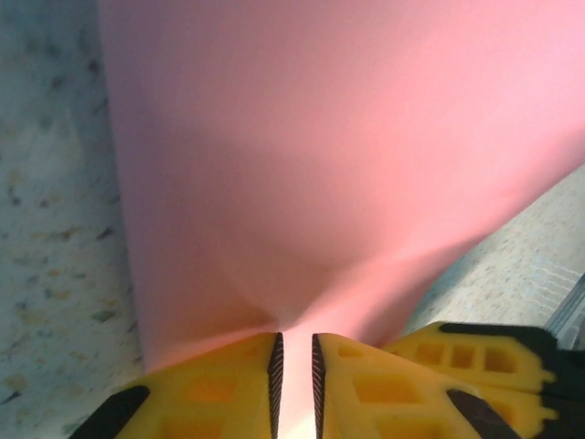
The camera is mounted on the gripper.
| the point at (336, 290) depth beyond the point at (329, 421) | 1.8 inches. |
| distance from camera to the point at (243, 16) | 2.4 inches. |
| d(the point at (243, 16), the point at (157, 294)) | 2.3 inches. |
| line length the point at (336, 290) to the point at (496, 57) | 3.6 inches. |
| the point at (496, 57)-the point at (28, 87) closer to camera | The point at (28, 87). |
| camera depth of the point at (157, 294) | 3.0 inches. |
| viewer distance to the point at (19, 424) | 2.6 inches. |
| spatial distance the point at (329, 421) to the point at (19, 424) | 2.3 inches. |
